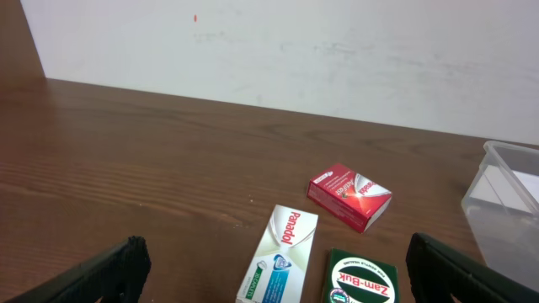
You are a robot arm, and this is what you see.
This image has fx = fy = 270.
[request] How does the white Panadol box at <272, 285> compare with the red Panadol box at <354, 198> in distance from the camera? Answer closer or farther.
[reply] closer
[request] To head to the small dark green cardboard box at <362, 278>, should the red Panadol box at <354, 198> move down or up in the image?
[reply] down
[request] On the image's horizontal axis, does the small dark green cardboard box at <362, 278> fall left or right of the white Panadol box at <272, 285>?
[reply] right
